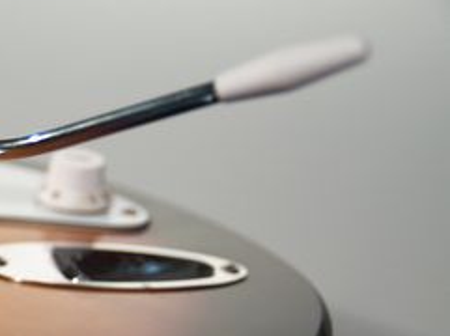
Comparing the oval metal plate at (70, 277) with the white tremolo arm tip, the nearer to the camera is the white tremolo arm tip.
The camera sees the white control knob at (75, 182) at a depth of 0.548 metres.
The z-distance from the camera to the point at (447, 266) is 0.561 metres.
The white tremolo arm tip at (290, 68) and the oval metal plate at (70, 277) sit about 0.103 metres from each other.
Looking through the camera, the point at (99, 25) is about 0.622 metres away.
